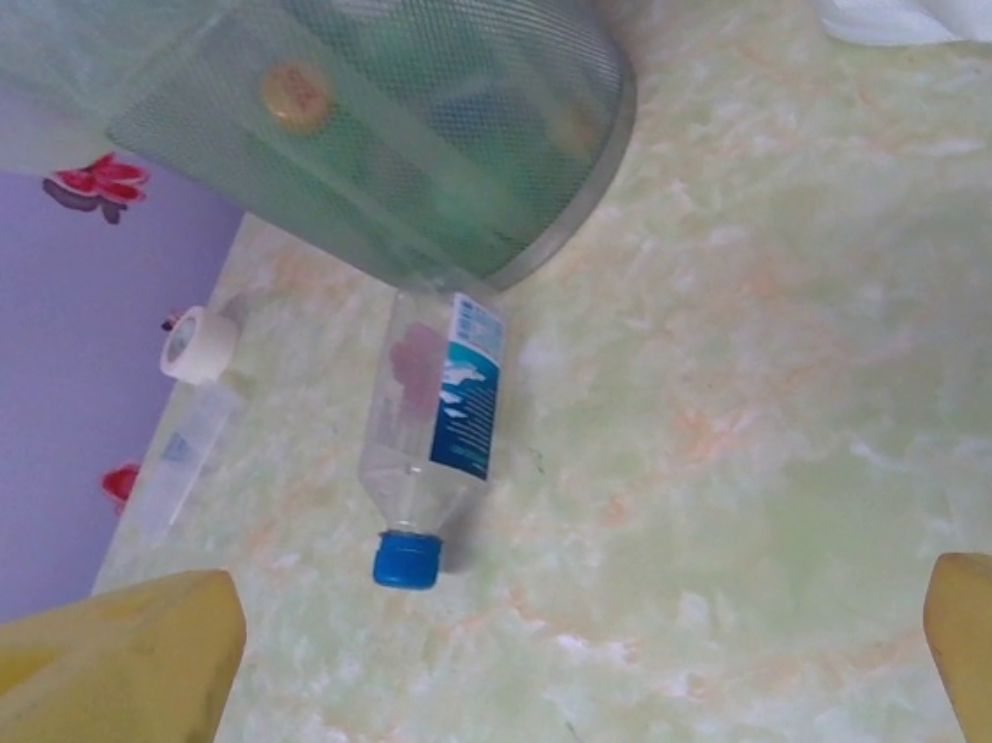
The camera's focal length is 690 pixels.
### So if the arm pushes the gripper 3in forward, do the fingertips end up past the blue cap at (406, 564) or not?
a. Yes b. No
b. No

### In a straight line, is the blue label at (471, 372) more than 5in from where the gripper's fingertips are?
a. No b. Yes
b. Yes

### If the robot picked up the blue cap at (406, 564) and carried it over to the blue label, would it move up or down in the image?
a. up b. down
a. up

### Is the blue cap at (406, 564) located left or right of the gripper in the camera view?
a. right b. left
b. left

